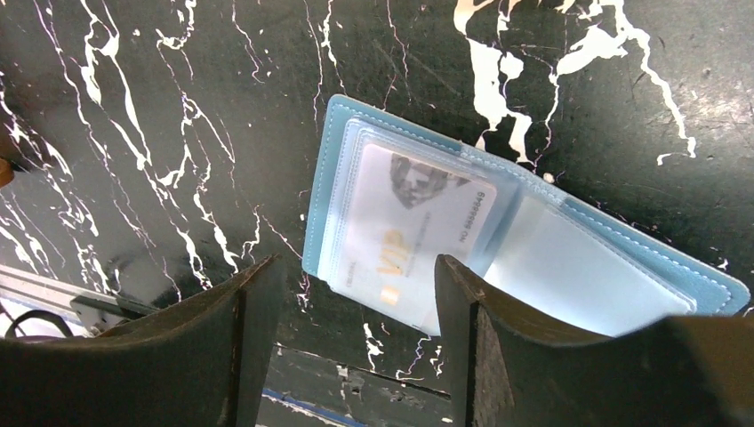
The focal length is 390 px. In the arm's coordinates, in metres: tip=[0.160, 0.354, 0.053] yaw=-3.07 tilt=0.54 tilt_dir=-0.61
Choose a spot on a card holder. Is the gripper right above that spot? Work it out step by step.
Card holder: pixel (401, 180)
Spot straight below the gripper: (385, 227)
Gap right in the image ≈ 0.006 m
Gap up in the image ≈ 0.024 m
Image right, in the arm's axes = (cos(yaw), sin(yaw)) = (cos(-3.07), sin(-3.07)) = (-0.997, -0.072)
Image up, in the arm's axes = (-sin(yaw), cos(yaw)) = (0.072, -0.997)
Move = gap right × image right + gap up × image up = 0.006 × (-0.997, -0.072) + 0.024 × (0.072, -0.997) = (-0.004, -0.024) m
Target = tip + move = (0.160, 0.354) + (-0.004, -0.024) = (0.156, 0.330) m
Length of the move = √((-0.004)² + (-0.024)²) = 0.024 m
Lined up (within 0.02 m)? 0.024 ≥ 0.02, so no
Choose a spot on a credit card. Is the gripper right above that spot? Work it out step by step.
Credit card: pixel (420, 206)
Spot straight below the gripper: (385, 227)
Gap right in the image ≈ 0.015 m
Gap up in the image ≈ 0.013 m
Image right, in the arm's axes = (cos(yaw), sin(yaw)) = (cos(-3.07), sin(-3.07)) = (-0.997, -0.072)
Image up, in the arm's axes = (-sin(yaw), cos(yaw)) = (0.072, -0.997)
Move = gap right × image right + gap up × image up = 0.015 × (-0.997, -0.072) + 0.013 × (0.072, -0.997) = (-0.014, -0.014) m
Target = tip + move = (0.160, 0.354) + (-0.014, -0.014) = (0.146, 0.340) m
Length of the move = √((-0.014)² + (-0.014)²) = 0.01980 m
Lined up (within 0.02 m)? 0.01980 < 0.02, so yes
